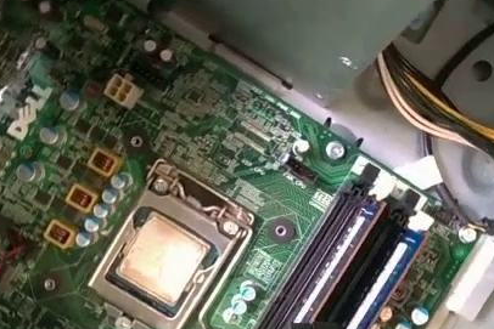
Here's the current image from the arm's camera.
<question>Which side of the photo is the motherboard at (121, 230) not on, left or right?</question>
<answer>right</answer>
<question>Which half of the frame is the better place to drop a tool that must not touch the part of the motherboard at (121, 230), left or right?</question>
<answer>right</answer>
